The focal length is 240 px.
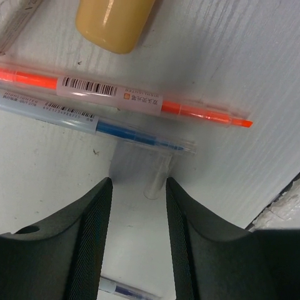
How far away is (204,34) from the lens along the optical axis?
9.9 centimetres

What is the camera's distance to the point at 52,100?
0.393 feet

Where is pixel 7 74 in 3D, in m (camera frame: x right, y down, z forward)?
(-0.064, -0.034, 0.108)

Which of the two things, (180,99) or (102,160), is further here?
(102,160)

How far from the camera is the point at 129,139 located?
125 millimetres

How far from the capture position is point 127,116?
0.406 ft

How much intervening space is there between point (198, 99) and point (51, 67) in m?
0.070

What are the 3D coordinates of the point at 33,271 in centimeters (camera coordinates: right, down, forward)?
(-2.5, 2.6, 5.2)

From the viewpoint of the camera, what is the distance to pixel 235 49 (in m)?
0.102

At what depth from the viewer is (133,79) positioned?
112 millimetres

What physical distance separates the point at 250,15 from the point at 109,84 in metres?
0.065

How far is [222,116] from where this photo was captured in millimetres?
117

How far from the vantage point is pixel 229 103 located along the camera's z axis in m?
0.117

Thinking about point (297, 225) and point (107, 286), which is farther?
point (107, 286)

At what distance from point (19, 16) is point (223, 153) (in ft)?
0.366

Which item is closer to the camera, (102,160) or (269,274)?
(269,274)

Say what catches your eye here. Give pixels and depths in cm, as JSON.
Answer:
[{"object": "orange pen", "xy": [101, 93], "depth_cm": 11.0}, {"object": "yellow marker", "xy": [114, 22], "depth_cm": 8.4}, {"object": "blue pen", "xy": [57, 111], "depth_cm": 11.8}]

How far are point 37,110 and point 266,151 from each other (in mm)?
120
